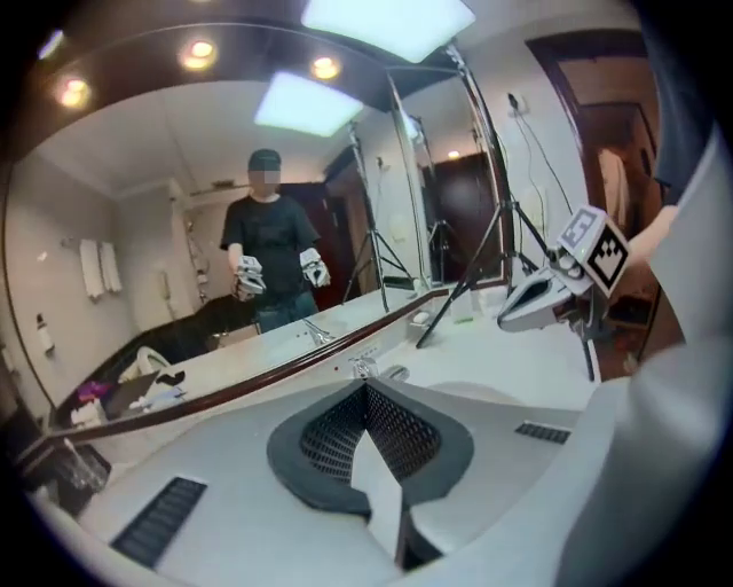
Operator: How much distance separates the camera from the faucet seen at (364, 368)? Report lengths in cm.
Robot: 34.4 cm
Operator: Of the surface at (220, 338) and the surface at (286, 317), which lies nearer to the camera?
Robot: the surface at (286, 317)
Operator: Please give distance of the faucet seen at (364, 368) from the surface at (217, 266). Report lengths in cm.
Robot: 211.7 cm
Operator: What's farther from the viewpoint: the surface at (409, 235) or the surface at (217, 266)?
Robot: the surface at (217, 266)
